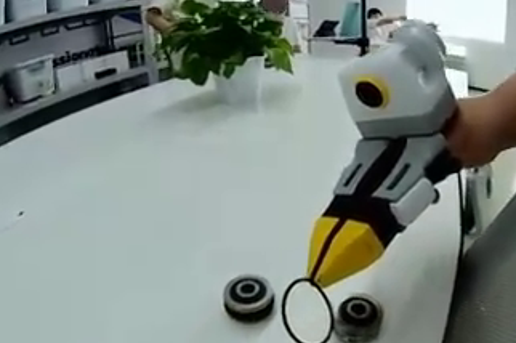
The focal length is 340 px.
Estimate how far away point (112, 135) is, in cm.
72.0
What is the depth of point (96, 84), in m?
2.017
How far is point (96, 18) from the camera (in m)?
2.176
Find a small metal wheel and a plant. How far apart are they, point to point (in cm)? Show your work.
Small metal wheel: at (249, 302), depth ≈ 26.8 cm
Plant: at (213, 39), depth ≈ 77.9 cm
Offset in the image plane ≈ 53.0 cm
Depth offset = 77.9 − 26.8 = 51.1 cm
Distance = √(offset in the image plane² + depth offset²) = √(53.0² + 51.1²) = 73.6 cm
